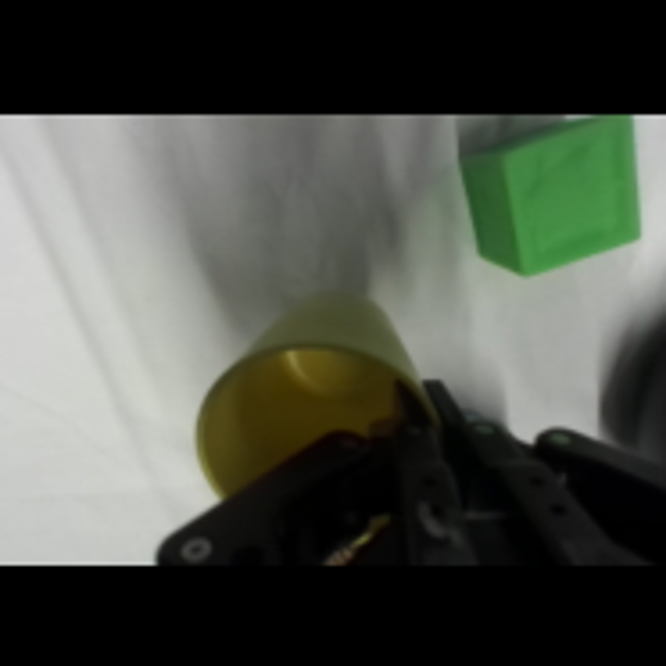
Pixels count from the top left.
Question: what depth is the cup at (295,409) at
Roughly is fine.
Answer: 19 centimetres, roughly.

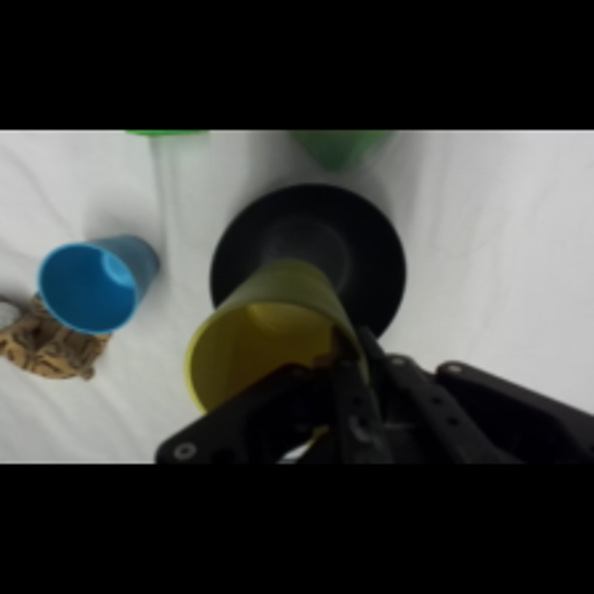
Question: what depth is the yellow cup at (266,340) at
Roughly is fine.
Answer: 21 centimetres, roughly.

